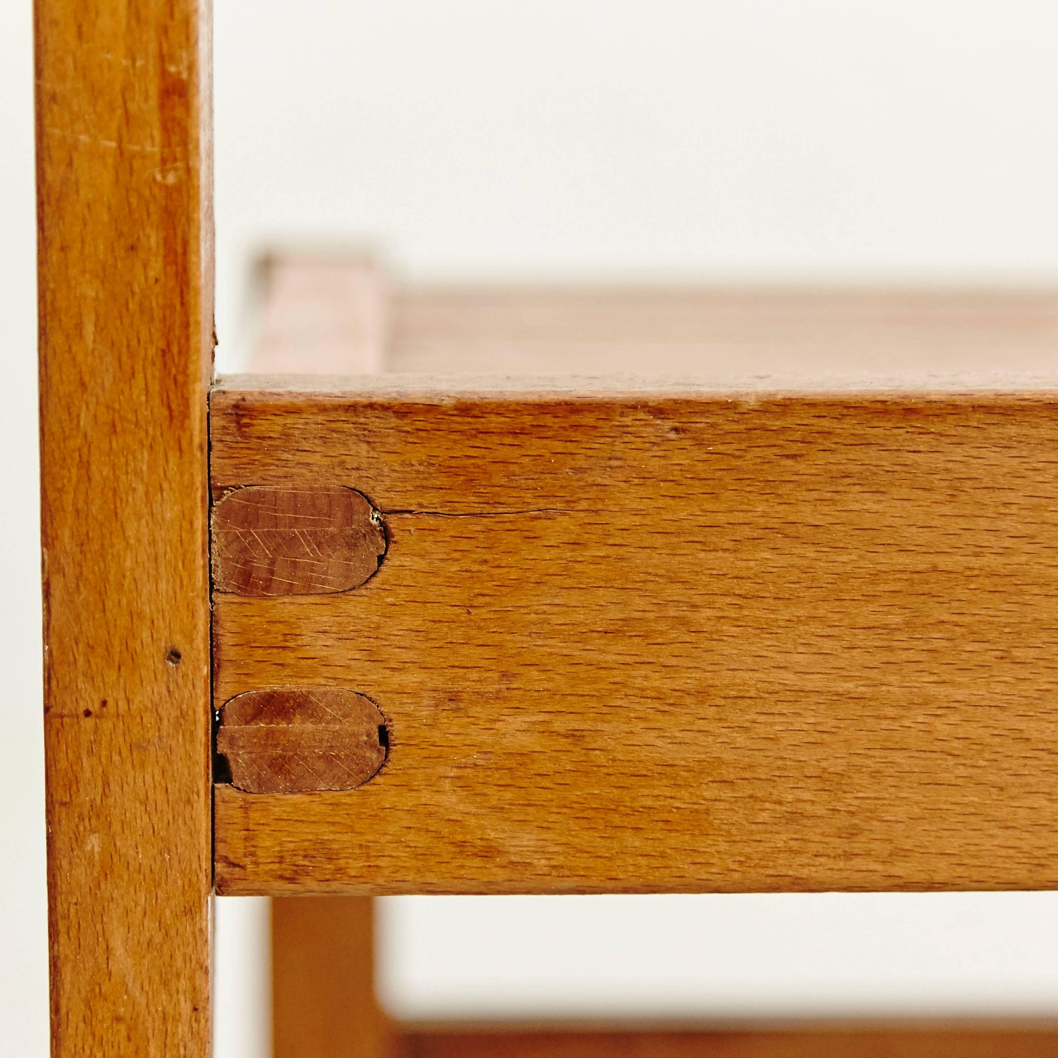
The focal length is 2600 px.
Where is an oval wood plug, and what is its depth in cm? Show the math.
Pixel: (294, 541)
Edge pixels: (213, 544), (386, 537)
Size in pixels = sqrt((386 - 213)^2 + (544 - 537)^2) = 173 px
True size: about 2.6 cm
Depth = focal length * true size / size in pixels = 2600 * 2.6 / 173 = 39.1 cm
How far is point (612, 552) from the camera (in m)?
0.39
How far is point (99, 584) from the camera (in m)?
0.39
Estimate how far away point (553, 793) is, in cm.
39.7
